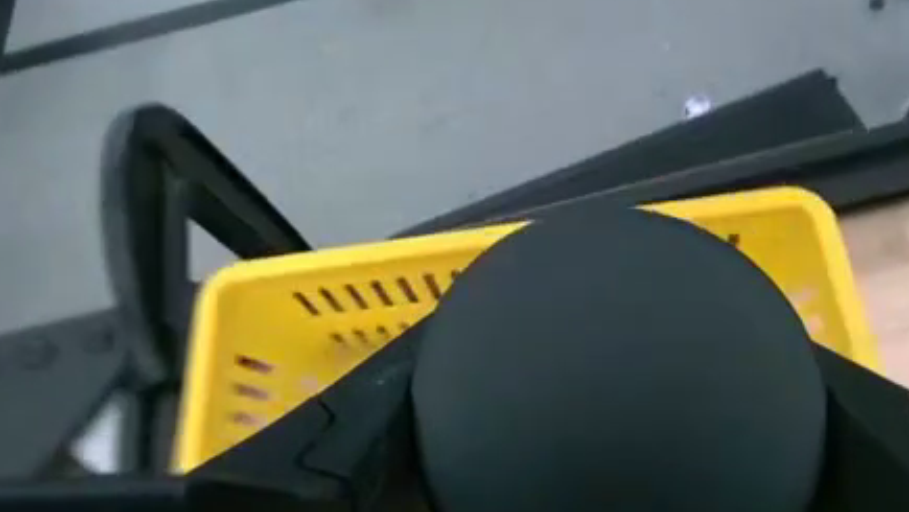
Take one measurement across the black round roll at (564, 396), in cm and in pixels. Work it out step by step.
Physical span ≈ 4.5 cm
Opposite edges: (414, 398), (824, 394)
Apparent span = sqrt((824 - 414)^2 + (398 - 394)^2) = 410 px
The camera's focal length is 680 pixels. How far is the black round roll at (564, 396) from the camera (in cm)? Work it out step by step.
Depth = focal length * physical span / apparent span = 680 * 4.5 / 410 = 7.5 cm
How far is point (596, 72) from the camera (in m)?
1.177
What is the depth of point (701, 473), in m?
0.071
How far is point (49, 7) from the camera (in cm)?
153.7
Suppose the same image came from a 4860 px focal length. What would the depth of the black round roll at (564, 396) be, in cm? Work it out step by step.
Depth = focal length * physical span / apparent span = 4860 * 4.5 / 410 = 53.3 cm
